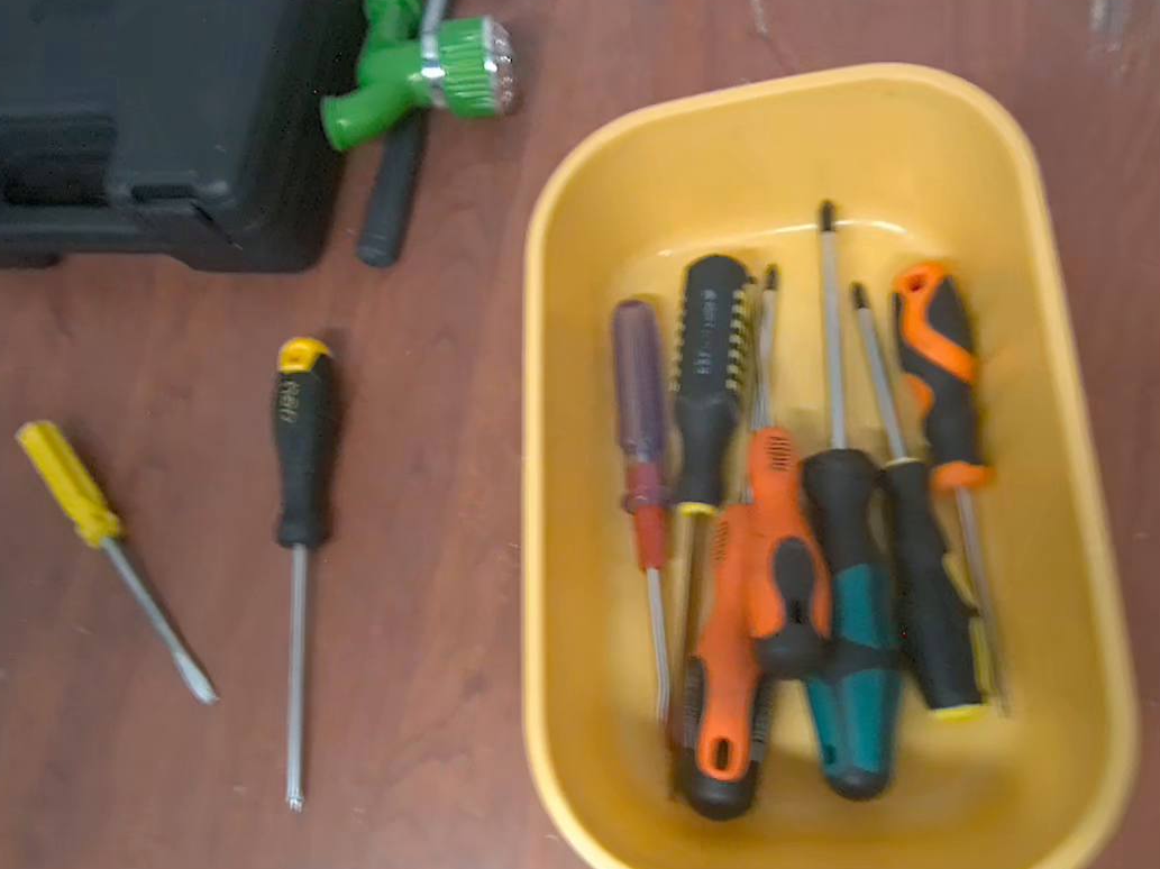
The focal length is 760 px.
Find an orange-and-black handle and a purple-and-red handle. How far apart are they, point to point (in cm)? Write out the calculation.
Orange-and-black handle: pixel (935, 374), depth ~ 26.7 cm
Purple-and-red handle: pixel (642, 411), depth ~ 29.1 cm
Difference across the image ~ 10.3 cm
Depth difference = 29.1 - 26.7 = 2.4 cm
Total distance = sqrt(difference across the image**2 + depth difference**2) = sqrt(10.3**2 + 2.4**2) = 10.6 cm
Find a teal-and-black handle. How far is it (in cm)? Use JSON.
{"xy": [849, 667], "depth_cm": 24.0}
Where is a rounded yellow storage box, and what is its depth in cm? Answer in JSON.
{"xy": [1084, 469], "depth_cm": 20.9}
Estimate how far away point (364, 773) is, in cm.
30.5
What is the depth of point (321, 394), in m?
0.333
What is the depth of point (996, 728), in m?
0.252
